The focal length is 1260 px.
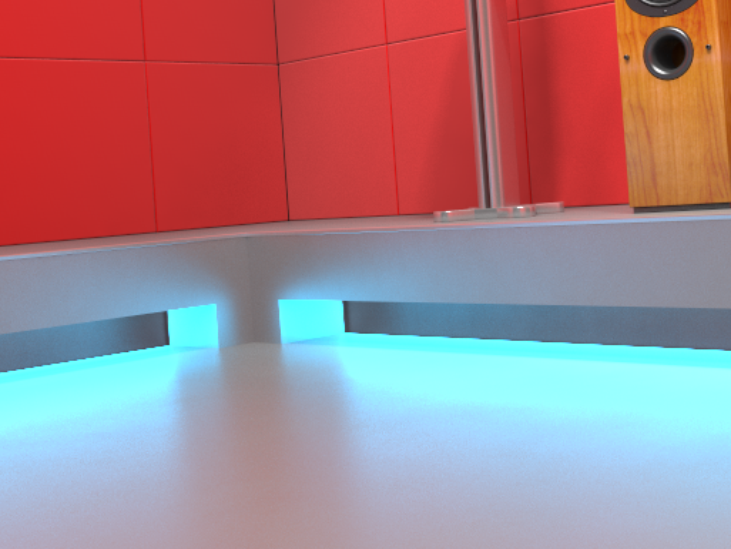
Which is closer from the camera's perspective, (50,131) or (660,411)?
(660,411)

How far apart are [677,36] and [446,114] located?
124 centimetres

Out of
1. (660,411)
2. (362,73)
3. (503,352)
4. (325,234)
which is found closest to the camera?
(660,411)

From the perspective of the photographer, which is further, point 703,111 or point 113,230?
point 113,230

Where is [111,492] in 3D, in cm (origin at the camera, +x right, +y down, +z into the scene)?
(-29, 25, 151)

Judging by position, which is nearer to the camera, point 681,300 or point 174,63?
point 681,300

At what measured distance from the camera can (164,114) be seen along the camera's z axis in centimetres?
372

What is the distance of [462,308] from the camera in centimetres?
272

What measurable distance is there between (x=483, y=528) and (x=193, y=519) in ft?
1.04

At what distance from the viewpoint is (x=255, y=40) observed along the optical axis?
12.9 ft

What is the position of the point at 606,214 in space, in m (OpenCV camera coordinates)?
(0.47, -0.12, 2.46)

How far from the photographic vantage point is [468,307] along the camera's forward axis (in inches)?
107

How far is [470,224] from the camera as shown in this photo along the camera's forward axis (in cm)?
241

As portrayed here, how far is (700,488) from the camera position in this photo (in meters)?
1.31

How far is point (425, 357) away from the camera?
247 centimetres

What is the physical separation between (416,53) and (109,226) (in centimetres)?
100

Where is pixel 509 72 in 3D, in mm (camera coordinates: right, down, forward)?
(324, -455, 2812)

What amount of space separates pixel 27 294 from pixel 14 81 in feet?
3.43

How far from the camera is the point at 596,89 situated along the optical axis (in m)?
3.12

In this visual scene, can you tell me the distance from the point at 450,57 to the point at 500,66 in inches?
28.2

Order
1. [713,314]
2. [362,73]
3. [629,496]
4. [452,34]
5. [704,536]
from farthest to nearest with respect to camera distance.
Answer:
[362,73], [452,34], [713,314], [629,496], [704,536]

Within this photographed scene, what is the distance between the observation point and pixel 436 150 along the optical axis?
11.6 ft

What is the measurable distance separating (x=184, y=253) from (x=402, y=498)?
1.53 m
